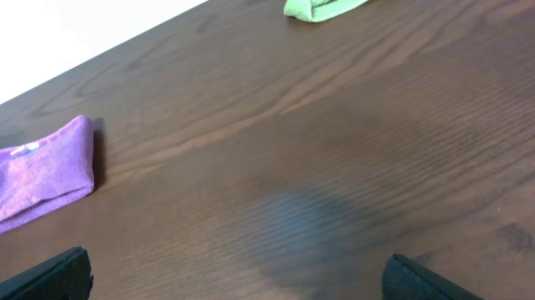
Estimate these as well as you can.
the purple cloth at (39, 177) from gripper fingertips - 34.3cm
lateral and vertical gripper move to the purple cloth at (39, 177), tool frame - left 23.0cm and down 8.7cm
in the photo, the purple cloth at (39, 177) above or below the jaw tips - above
